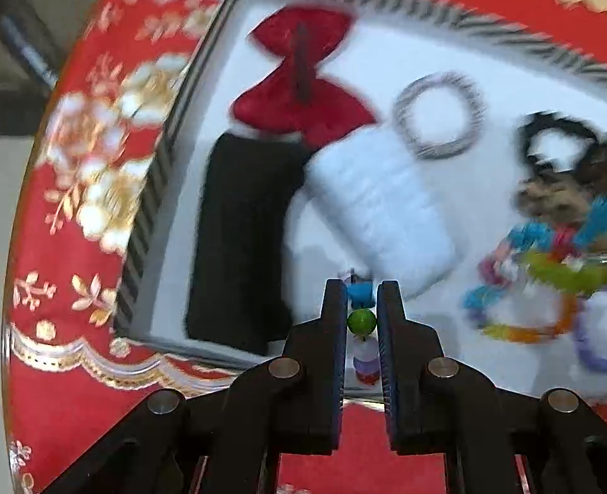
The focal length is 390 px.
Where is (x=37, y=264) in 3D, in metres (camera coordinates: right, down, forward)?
(-0.160, 0.015, 0.194)

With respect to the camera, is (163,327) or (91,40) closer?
(163,327)

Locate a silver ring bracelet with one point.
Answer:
(440, 113)

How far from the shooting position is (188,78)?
0.620 ft

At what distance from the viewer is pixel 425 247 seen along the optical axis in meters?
0.172

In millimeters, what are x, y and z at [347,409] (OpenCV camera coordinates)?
(21, 86, 193)

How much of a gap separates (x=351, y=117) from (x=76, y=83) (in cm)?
18.5

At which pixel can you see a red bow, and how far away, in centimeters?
(300, 80), 20.3 centimeters

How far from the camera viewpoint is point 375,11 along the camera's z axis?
0.717 ft

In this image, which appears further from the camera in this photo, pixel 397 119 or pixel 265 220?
pixel 397 119

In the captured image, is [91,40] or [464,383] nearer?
[464,383]

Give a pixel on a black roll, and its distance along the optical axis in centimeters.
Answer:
(243, 243), 17.2 centimeters

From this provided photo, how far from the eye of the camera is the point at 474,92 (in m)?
0.222

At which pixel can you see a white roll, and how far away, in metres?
(382, 204), 0.173 metres

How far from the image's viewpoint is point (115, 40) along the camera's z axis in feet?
0.739

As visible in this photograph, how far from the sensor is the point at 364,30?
230 millimetres

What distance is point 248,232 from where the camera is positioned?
173mm

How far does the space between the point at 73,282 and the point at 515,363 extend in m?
0.257

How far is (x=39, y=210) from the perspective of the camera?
19.8 cm

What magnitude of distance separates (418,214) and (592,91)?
20.0 centimetres

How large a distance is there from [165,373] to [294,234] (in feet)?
0.343

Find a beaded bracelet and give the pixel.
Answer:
(362, 323)
